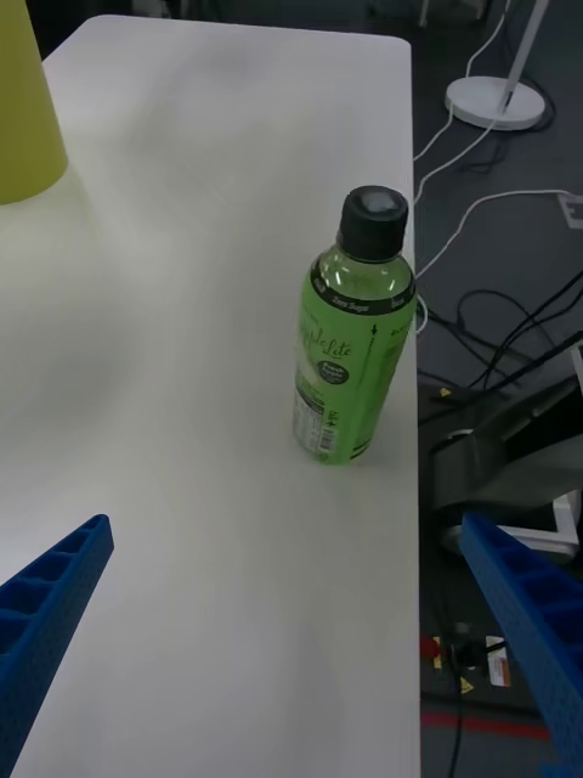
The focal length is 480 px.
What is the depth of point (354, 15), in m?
3.03
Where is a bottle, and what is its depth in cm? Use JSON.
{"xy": [357, 309], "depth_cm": 23.7}
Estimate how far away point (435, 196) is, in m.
1.87
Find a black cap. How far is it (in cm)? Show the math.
Position in the image: (369, 223)
Opposite edges: (366, 260), (379, 186)
Size in pixels = √((379 - 366)² + (260 - 186)²) = 75 px
True size ≈ 3.5 cm
Distance from the camera = focal length × true size / size in pixels = 480 × 3.5 / 75 = 22.4 cm
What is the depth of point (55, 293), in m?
0.47
